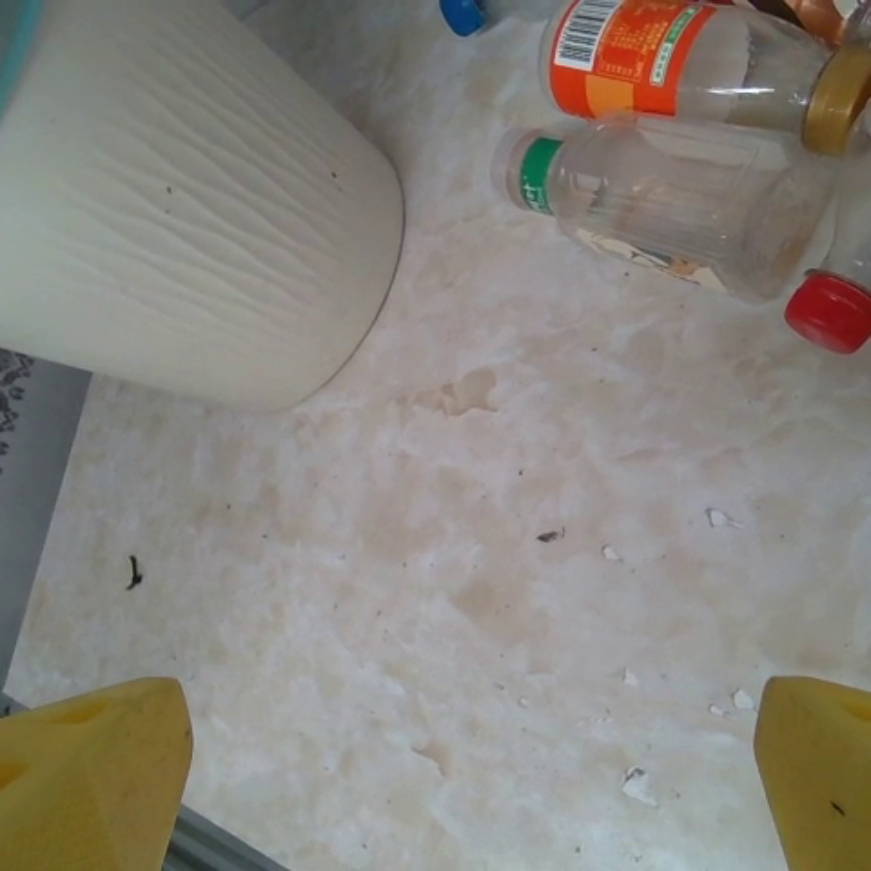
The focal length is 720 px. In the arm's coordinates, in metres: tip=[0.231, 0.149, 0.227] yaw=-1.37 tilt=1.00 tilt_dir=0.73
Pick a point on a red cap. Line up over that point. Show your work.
Red cap: at (833, 313)
Spot straight below the gripper: (846, 710)
Offset right in the picture: about 0.028 m
Offset up in the picture: about 0.131 m
Picture right, in the arm's axes = (cos(yaw), sin(yaw)) = (cos(-1.37), sin(-1.37)) = (0.199, -0.980)
Picture up, in the arm's axes = (-sin(yaw), cos(yaw)) = (0.980, 0.199)
Move = offset right * picture right + offset up * picture up = 0.028 * (0.199, -0.980) + 0.131 * (0.980, 0.199) = (0.134, -0.001) m
New position = tip + move = (0.231, 0.149) + (0.134, -0.001) = (0.365, 0.148) m
Distance to move = sqrt(0.134^2 + (-0.001)^2) = 0.134 m
Lined up already (within 0.02 m)? 0.134 >= 0.02, so no
